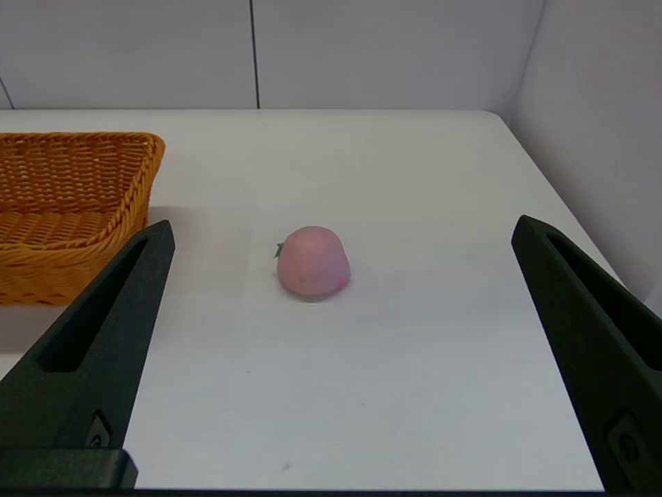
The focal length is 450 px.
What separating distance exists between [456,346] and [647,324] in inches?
10.42

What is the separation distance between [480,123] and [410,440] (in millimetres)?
524

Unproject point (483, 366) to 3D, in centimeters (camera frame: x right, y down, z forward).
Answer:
(11.0, 8.6, 33.3)

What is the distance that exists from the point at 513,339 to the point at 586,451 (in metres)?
0.089

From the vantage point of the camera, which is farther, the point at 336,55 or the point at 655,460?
the point at 336,55

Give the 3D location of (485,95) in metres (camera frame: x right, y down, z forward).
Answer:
(0.235, -0.235, 0.701)

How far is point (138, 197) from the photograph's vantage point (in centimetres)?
37.0

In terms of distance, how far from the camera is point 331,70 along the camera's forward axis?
2.181 feet

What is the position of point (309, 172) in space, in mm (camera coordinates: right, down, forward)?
(-28, -94, 547)

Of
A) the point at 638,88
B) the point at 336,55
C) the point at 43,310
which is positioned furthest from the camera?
the point at 336,55

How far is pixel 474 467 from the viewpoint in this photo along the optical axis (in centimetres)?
27.4

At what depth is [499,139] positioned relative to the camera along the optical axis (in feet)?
2.071

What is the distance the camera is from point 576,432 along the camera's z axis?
0.294 metres

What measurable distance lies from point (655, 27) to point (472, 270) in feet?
0.935

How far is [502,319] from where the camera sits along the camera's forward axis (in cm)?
36.9

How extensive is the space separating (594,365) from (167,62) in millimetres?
697

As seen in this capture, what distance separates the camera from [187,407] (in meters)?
0.297

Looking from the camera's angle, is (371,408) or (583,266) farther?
(371,408)

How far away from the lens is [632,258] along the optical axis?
45.4cm

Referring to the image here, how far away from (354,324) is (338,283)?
3.6cm

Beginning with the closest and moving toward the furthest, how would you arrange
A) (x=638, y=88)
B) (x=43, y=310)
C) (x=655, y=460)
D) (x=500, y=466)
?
(x=655, y=460), (x=500, y=466), (x=43, y=310), (x=638, y=88)

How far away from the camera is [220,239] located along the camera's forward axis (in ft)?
1.446

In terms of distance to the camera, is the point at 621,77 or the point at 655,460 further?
the point at 621,77
